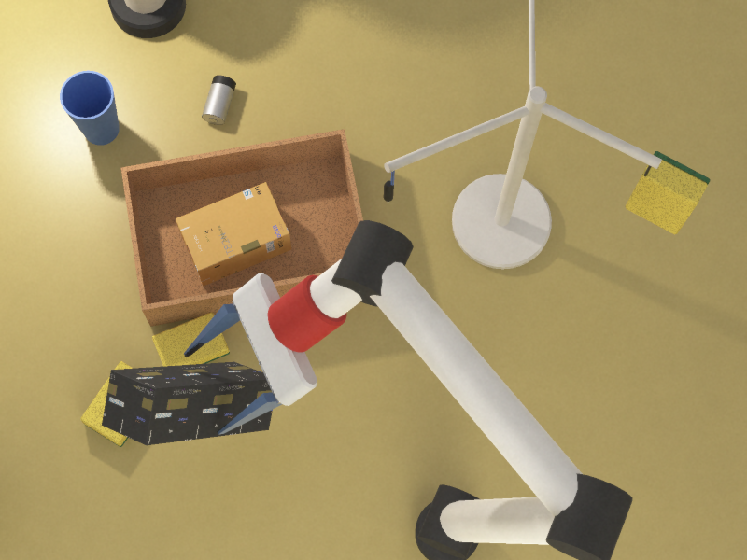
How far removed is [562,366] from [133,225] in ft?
1.940

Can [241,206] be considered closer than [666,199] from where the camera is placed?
No

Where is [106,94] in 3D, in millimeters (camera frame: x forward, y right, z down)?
(1857, -360, -250)

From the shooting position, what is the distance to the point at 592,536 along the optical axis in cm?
126.1

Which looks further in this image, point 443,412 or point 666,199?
point 443,412

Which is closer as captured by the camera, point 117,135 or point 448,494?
point 448,494

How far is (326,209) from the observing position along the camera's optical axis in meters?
1.874

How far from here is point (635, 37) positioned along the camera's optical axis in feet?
6.439

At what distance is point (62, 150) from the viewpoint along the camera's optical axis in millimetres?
1900

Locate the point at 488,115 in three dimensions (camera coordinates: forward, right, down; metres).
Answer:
(1.923, 0.161, -0.231)

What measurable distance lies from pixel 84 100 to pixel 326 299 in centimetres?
63.1

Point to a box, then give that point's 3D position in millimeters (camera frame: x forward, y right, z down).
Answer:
(234, 233), at (1793, -181, -60)

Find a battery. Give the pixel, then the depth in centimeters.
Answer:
(218,100), 189.0 centimeters

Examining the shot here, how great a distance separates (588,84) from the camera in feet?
6.362

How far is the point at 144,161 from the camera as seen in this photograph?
1896mm

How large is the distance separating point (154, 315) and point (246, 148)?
252 millimetres

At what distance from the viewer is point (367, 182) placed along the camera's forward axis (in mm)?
1890

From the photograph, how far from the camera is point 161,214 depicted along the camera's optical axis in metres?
1.870

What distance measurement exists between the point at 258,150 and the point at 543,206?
394mm
